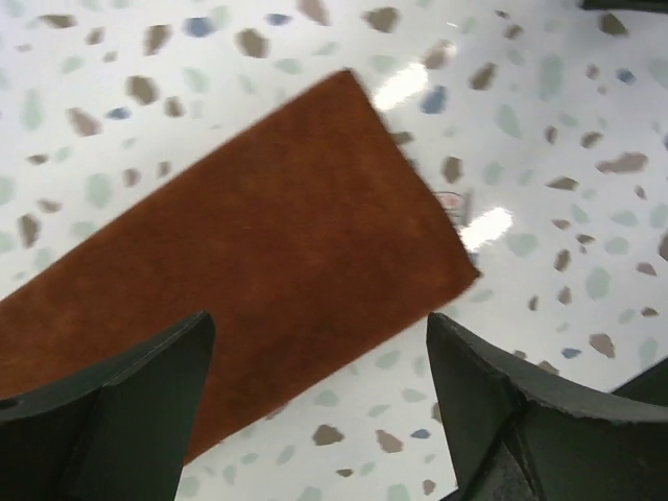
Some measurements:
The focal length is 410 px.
How far forward, along the gripper's axis, is the dark brown towel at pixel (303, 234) from the tips of the jaws?

0.090 metres

The dark brown towel, relative to the gripper: left side or right side?

Left

